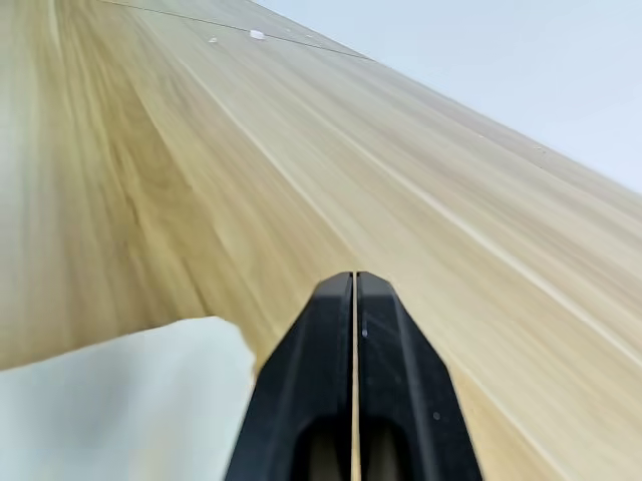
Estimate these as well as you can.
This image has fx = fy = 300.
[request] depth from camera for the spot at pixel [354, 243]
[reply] about 237 mm
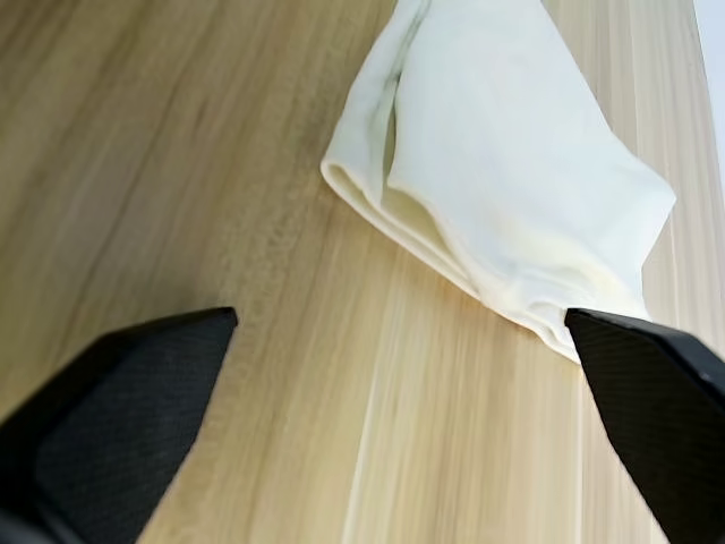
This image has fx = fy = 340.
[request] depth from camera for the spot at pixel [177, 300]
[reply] about 102 mm
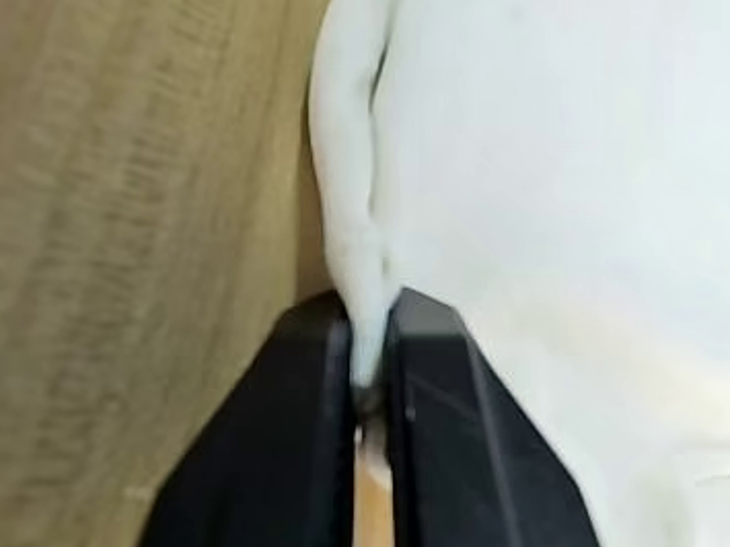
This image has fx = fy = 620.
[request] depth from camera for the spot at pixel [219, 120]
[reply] about 101 mm
